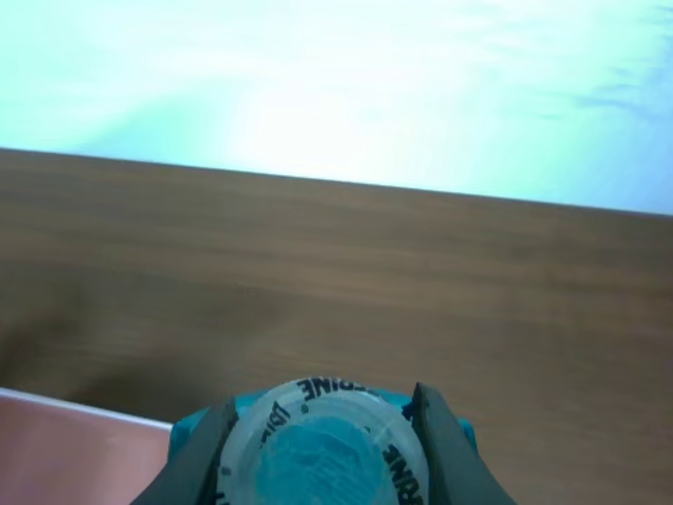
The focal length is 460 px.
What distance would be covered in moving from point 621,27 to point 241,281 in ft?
1.240

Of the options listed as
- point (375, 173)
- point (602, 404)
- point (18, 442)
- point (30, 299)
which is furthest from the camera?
point (375, 173)

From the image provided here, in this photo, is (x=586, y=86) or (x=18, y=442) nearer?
(x=18, y=442)

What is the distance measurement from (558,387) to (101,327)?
41.5 centimetres

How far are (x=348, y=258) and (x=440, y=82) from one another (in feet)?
0.610

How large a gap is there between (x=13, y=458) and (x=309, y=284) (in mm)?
289

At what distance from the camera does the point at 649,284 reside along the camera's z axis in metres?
0.468

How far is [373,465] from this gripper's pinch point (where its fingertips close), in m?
0.030

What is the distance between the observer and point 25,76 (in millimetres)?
444

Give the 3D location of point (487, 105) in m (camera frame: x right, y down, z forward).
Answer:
(0.137, -0.135, 0.428)

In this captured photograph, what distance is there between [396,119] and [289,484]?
423 mm

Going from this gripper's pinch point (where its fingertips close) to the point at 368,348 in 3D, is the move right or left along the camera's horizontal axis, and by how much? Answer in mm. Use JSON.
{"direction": "right", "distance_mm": 36}

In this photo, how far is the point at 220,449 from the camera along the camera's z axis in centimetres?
6.9

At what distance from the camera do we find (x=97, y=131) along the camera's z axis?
0.502m

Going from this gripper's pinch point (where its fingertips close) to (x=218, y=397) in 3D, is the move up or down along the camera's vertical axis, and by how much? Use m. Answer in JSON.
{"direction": "down", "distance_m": 0.090}

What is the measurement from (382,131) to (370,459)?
427 millimetres

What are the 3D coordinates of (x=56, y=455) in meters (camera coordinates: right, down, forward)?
(-0.228, 0.165, 0.350)

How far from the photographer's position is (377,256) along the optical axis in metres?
0.470

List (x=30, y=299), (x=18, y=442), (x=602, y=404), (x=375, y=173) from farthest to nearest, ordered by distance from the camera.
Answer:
1. (x=375, y=173)
2. (x=30, y=299)
3. (x=602, y=404)
4. (x=18, y=442)

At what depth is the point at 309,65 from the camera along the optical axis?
16.06 inches

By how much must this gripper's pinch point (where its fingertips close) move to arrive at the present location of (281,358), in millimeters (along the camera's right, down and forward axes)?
(-42, 60, 311)

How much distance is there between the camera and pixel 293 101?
0.444 metres

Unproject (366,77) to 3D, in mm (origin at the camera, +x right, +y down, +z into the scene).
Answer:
(27, -158, 415)

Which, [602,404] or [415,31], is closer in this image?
[415,31]

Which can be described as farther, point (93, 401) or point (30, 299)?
point (30, 299)

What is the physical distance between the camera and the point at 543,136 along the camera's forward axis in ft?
1.480

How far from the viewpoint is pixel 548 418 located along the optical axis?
390mm
